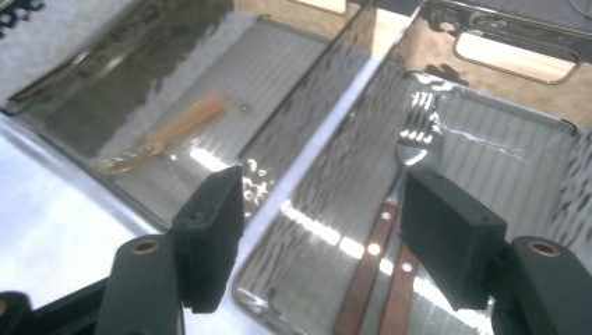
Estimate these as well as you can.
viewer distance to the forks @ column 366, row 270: 219 mm
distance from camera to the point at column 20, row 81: 346 mm
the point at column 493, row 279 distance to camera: 69 mm
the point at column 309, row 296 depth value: 216 mm
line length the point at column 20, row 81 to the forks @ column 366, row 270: 425 mm
